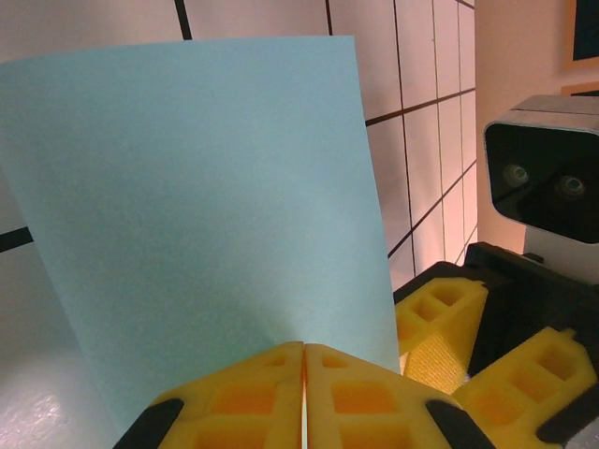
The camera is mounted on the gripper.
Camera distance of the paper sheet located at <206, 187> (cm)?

roughly 8.6 cm

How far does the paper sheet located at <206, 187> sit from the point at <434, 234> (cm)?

roughly 33.5 cm

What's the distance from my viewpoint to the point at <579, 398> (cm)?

roughly 9.9 cm

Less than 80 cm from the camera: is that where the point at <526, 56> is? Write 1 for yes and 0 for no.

1

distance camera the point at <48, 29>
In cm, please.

roughly 9.1 cm

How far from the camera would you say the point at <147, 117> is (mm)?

roughly 80 mm

